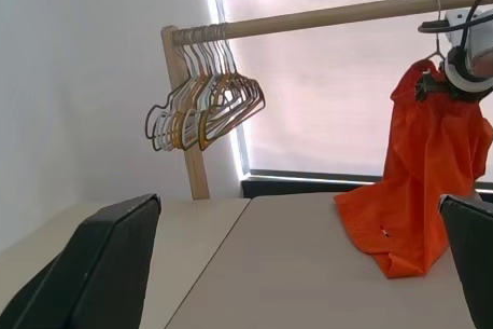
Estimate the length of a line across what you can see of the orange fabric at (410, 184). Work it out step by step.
Physical size ≈ 23.4 cm
Endpoints: (372, 255), (457, 101)
Size in pixels = sqrt((457 - 372)^2 + (255 - 101)^2) = 176 px
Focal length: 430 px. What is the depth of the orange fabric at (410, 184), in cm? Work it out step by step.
Depth = focal length * physical size / size in pixels = 430 * 23.4 / 176 = 57.2 cm
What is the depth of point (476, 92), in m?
0.521
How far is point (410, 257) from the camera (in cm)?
51.9
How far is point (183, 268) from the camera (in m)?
0.595
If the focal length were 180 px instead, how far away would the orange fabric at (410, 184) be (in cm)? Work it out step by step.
Depth = focal length * physical size / size in pixels = 180 * 23.4 / 176 = 23.9 cm
